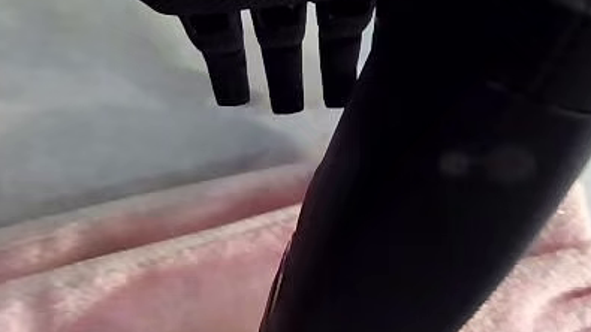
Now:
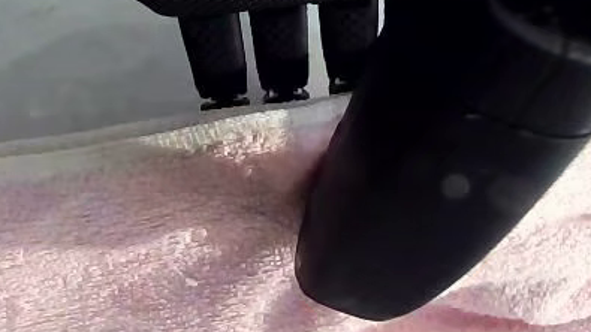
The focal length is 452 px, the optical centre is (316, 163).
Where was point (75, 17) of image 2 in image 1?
[58, 86]
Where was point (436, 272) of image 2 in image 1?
on the gripper
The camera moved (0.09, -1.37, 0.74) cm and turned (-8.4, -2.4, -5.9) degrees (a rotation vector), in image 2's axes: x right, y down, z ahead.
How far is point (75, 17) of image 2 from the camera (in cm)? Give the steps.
Match in image 1: (58, 86)
Lens distortion: small
Without the rotation = (58, 86) rotated by (8.4, 2.4, 5.9) degrees = (85, -8)
Parallax in y = -8 − 17 = -25 px
Pixels from centre = -8 − 163 = -171 px
Depth = (focal length × move down − pixels from centre × move ahead) ÷ parallax = (452 × (-1.37) − (-171) × 0.74) ÷ (-25) = (-619.24 − (-126.54)) ÷ (-25) = -492.7 ÷ (-25) = 19.7 cm
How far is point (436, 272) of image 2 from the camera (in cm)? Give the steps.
Match in image 1: it moves with the camera, so can't triangulate
Depth ≈ 8.2 cm
